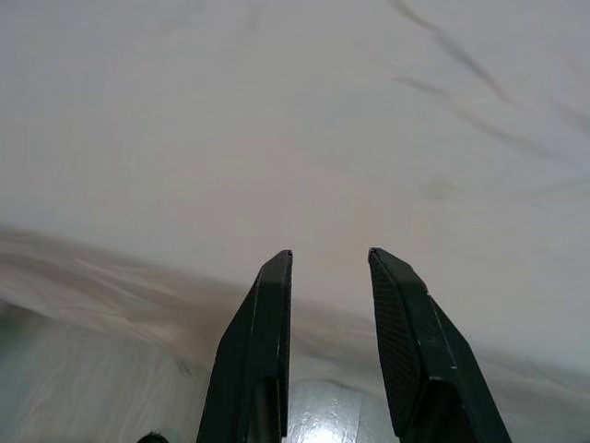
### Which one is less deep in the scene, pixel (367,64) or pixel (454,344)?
pixel (454,344)

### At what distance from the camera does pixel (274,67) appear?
0.39 m

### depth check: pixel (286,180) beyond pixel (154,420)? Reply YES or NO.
NO

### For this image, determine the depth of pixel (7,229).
0.31 m

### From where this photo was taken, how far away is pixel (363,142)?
0.36 m

